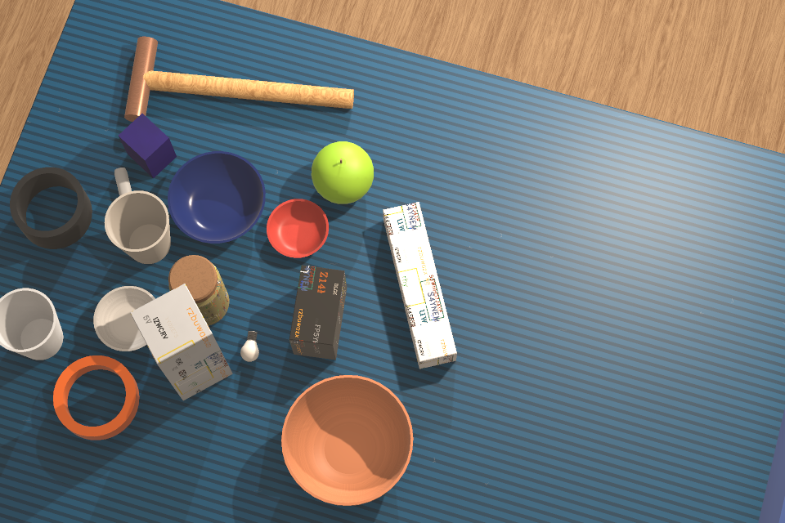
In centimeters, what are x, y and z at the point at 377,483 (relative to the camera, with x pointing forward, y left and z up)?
(176.9, 1.8, -26.3)

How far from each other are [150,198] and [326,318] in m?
0.263

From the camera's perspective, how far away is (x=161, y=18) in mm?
1975

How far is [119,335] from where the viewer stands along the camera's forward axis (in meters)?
1.843

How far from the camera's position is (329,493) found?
1.760 meters

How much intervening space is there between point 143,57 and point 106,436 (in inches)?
19.42

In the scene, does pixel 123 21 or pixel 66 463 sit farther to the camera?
pixel 123 21

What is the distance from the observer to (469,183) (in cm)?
190.1

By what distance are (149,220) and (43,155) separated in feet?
0.563

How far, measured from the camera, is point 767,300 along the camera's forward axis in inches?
72.87

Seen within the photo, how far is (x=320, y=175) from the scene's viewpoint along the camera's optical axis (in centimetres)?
184.1

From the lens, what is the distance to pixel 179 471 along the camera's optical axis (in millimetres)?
1797

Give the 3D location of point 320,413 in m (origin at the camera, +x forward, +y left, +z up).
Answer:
(1.798, 0.086, -0.184)

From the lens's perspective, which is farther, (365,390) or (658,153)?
(658,153)

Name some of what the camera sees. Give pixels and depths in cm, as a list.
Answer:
- cup [139,226]: 188.4 cm

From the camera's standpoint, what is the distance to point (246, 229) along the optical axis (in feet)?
6.096

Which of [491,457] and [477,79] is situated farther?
[477,79]

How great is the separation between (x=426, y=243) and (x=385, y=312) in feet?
0.331
